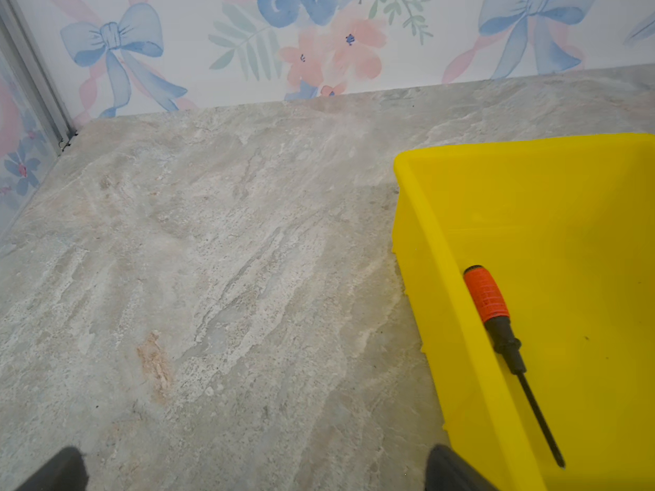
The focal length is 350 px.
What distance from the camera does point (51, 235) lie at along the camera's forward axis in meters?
0.317

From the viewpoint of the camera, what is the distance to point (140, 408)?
210mm

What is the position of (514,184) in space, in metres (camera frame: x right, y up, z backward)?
(0.134, 0.041, -0.299)

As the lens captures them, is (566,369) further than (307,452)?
Yes

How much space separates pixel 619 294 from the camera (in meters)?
0.286

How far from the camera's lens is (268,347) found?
0.246m

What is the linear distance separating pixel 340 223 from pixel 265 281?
0.093m

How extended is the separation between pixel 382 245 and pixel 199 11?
1.249ft

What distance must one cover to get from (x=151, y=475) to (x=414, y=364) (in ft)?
0.573

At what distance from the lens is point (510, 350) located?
24.0cm

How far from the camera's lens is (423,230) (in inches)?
8.69

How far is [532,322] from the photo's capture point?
26.6 cm

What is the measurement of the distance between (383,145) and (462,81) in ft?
0.620

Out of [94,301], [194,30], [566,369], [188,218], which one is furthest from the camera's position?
[194,30]

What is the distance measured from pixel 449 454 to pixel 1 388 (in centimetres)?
29.3

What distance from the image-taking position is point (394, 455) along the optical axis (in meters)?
0.205

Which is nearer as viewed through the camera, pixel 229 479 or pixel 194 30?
pixel 229 479

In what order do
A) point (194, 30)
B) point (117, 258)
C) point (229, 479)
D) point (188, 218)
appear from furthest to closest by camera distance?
point (194, 30) → point (188, 218) → point (117, 258) → point (229, 479)

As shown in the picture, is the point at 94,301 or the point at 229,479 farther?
the point at 94,301

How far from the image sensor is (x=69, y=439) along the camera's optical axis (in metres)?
0.192

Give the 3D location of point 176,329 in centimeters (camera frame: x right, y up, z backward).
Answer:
(-11.6, -6.0, -25.1)

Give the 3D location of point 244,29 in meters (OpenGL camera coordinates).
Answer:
(-0.115, 0.271, -0.471)

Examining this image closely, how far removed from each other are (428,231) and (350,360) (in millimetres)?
93
